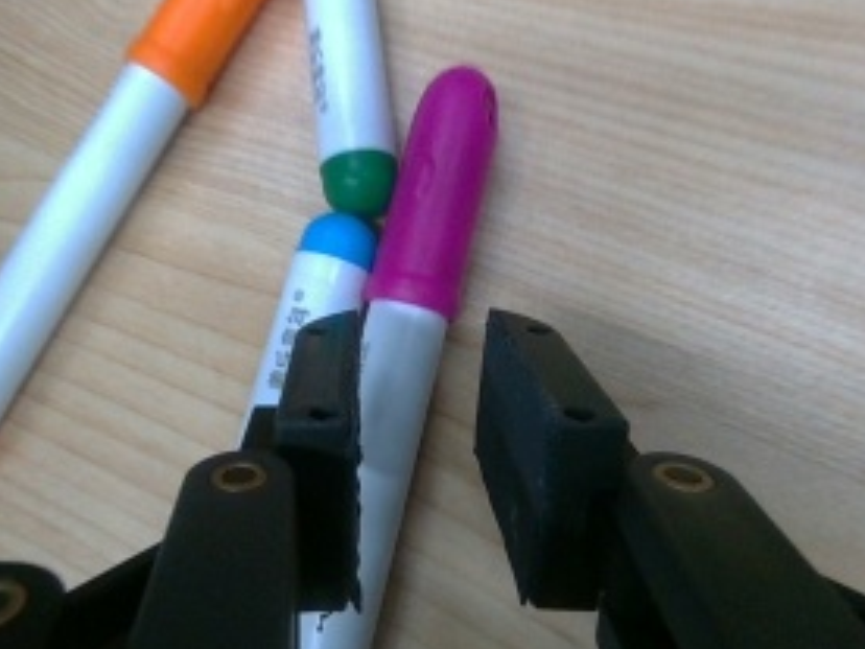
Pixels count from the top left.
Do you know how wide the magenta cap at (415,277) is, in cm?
A grasp on the magenta cap at (415,277) requires a jaw opening of about 1.5cm.
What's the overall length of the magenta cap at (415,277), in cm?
The real-world length of the magenta cap at (415,277) comes to approximately 4.5cm.
